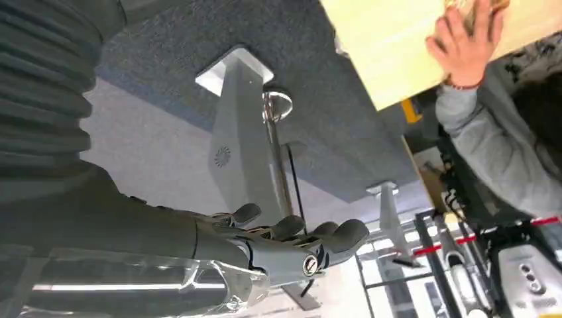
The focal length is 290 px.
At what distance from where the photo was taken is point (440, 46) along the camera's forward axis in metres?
0.50

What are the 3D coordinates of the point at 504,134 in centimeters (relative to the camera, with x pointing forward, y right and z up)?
(66.6, 52.3, 6.3)

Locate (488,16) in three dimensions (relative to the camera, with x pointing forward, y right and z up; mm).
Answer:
(440, 321, 224)

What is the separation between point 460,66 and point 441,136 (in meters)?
0.53

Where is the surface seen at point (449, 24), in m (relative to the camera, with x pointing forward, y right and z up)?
(0.458, 0.271, 0.220)

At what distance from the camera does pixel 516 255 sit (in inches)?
56.06

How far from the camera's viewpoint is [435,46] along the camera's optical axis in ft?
1.63

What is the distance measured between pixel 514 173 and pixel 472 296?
1.25 meters

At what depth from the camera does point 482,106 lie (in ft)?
2.27

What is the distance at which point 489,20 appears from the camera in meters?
0.45

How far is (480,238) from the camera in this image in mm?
1619

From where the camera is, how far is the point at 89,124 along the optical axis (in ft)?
5.37

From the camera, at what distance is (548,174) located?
58.7 centimetres

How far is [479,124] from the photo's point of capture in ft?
2.23

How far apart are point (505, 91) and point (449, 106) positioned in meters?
0.14

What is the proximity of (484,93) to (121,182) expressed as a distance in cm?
245.0
